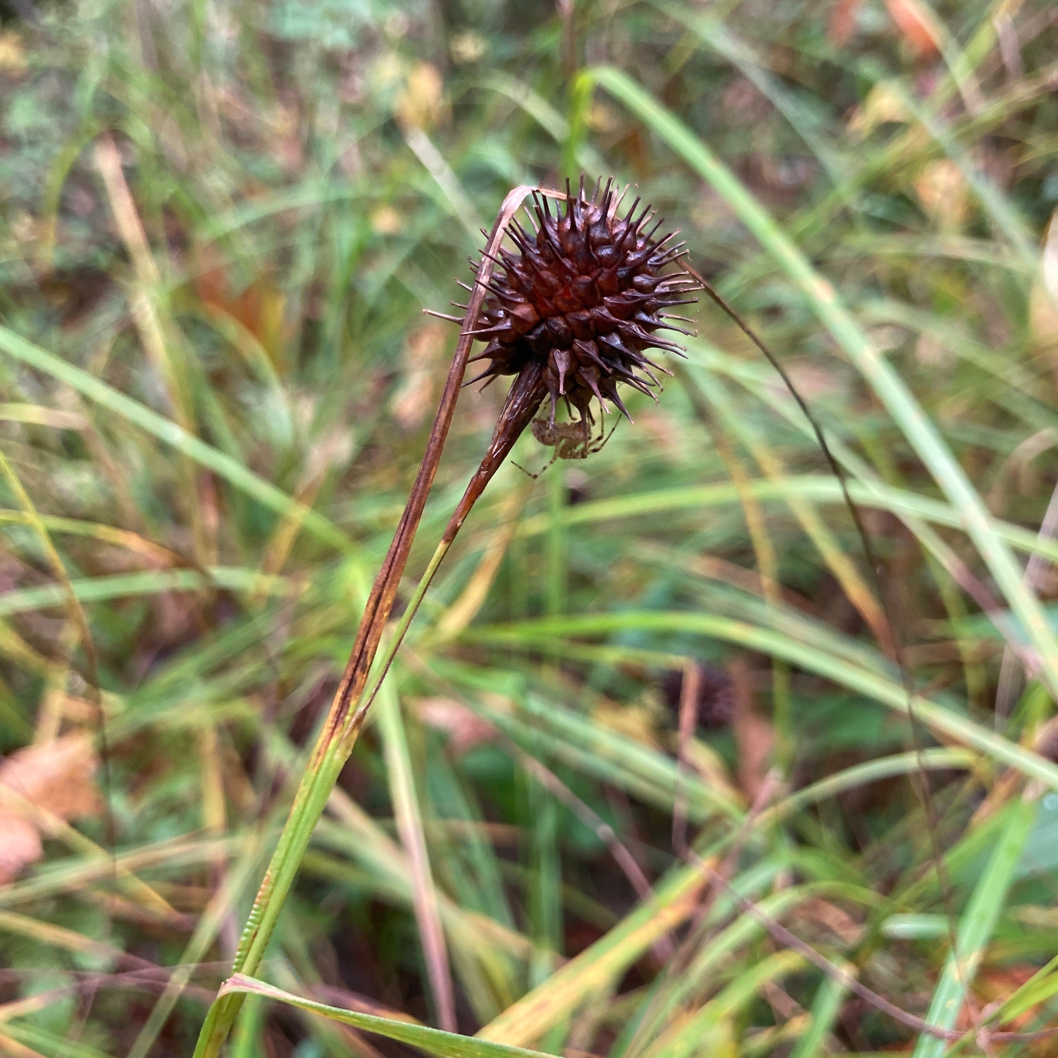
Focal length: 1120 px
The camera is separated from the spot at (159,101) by 29.3cm.
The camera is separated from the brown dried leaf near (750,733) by 24.3cm.
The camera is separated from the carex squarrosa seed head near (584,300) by 10.3cm.
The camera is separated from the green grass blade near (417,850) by 15.1cm.
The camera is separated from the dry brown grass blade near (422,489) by 10.1cm.
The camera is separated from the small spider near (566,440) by 11.1cm.
